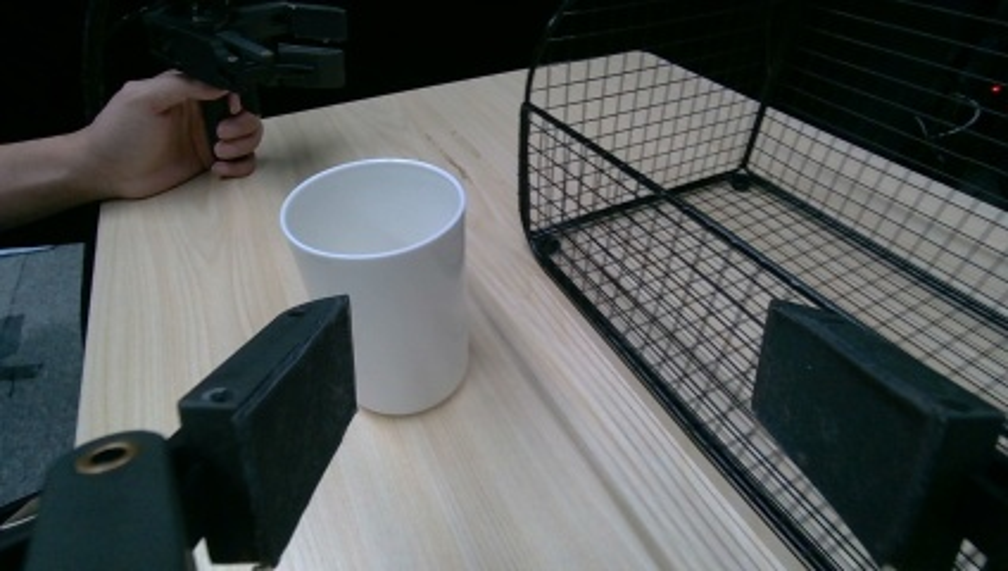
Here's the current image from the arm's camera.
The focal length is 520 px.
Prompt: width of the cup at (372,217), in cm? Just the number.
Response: 6.2

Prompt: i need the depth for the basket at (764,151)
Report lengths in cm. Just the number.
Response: 41.7

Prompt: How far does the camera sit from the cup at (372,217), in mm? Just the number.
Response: 247

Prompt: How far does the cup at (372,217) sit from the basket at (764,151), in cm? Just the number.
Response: 33.2

